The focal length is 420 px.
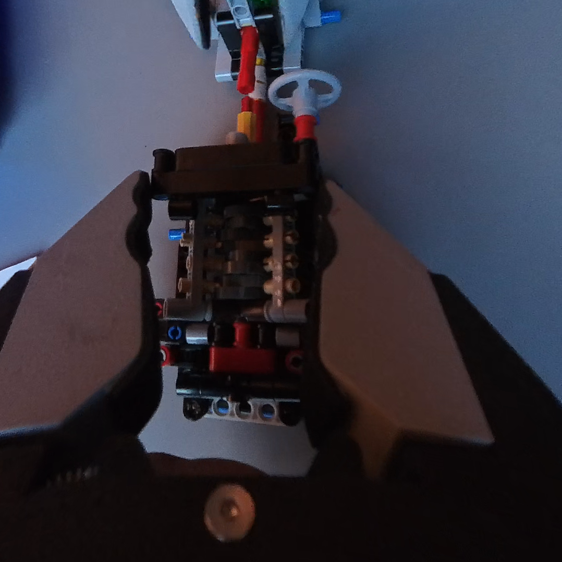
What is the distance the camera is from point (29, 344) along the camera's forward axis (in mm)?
73

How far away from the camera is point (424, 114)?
169 mm

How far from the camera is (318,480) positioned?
5.9 centimetres

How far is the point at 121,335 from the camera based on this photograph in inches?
3.00

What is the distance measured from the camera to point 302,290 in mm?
149

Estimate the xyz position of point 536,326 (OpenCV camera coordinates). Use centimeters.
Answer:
(8.4, 1.3, 15.5)

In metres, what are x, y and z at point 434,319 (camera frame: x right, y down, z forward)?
(0.029, 0.006, 0.086)

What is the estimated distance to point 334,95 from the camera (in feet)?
0.43

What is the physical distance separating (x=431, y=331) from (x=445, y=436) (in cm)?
2.0

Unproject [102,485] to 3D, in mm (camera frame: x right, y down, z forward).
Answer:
(-23, 25, 55)

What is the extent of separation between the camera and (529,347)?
15.5 centimetres

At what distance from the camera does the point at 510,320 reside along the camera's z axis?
0.514ft

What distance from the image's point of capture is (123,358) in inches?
2.86
